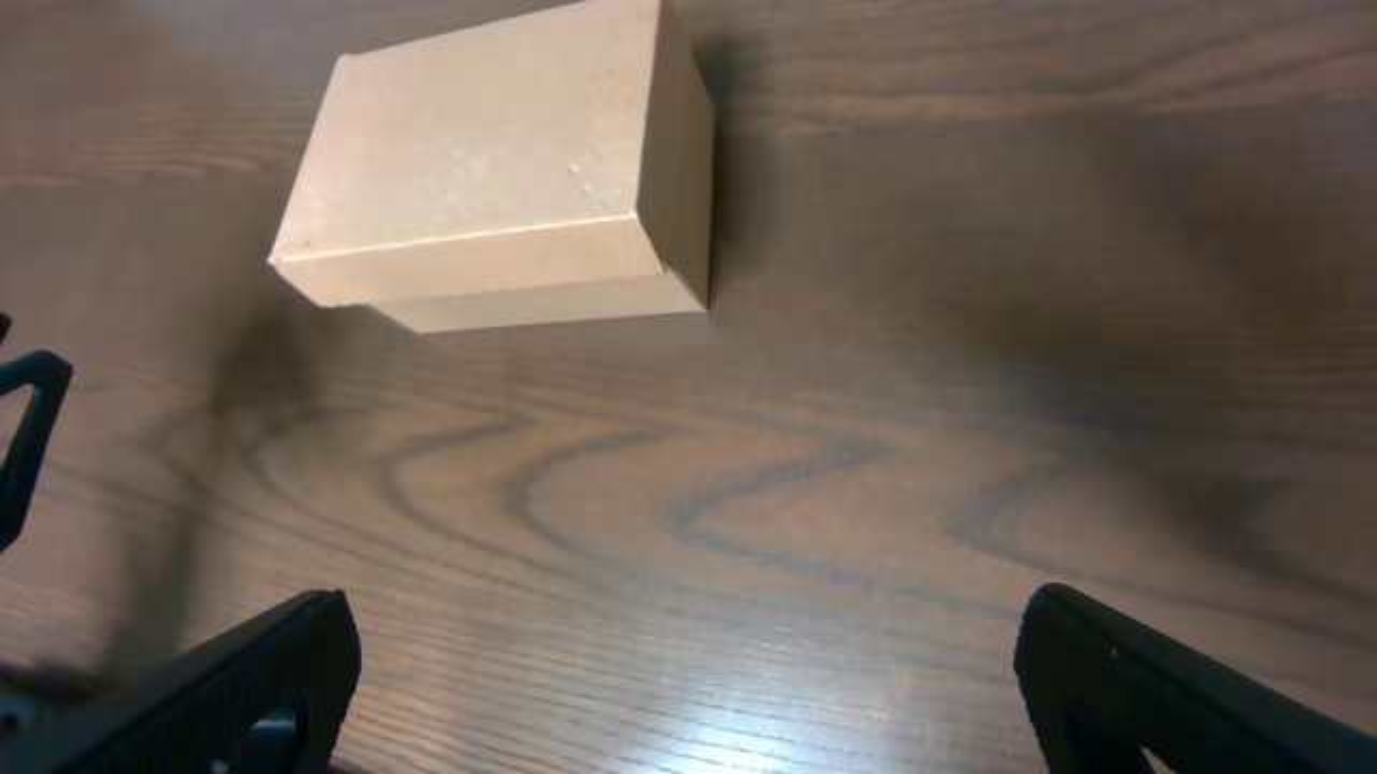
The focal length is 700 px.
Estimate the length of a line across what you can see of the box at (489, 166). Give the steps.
True span: about 21.4 cm
Opposite edges: (298, 181), (710, 150)
Apparent span = sqrt((710 - 298)^2 + (181 - 150)^2) = 413 px
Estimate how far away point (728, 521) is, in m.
0.35
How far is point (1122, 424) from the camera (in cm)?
30.7
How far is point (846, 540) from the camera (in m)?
0.33
